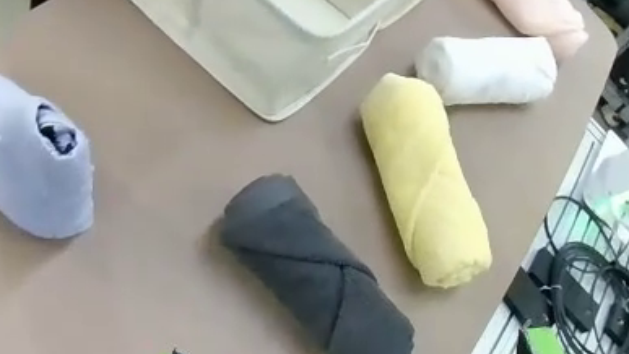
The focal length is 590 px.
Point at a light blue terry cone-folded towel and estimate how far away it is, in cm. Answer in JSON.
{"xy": [20, 146], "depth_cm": 34.7}
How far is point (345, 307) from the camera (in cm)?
48.7
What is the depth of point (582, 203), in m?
0.999
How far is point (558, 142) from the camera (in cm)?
80.8
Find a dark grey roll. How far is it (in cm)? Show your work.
Location: (272, 228)
Edge pixels: (289, 307), (351, 255)
Span in pixels = √((351 − 289)² + (307 − 255)²) = 81 px
Actual span ≈ 7.0 cm
Distance from the camera = focal length × actual span / span in pixels = 590 × 7.0 / 81 = 51.0 cm
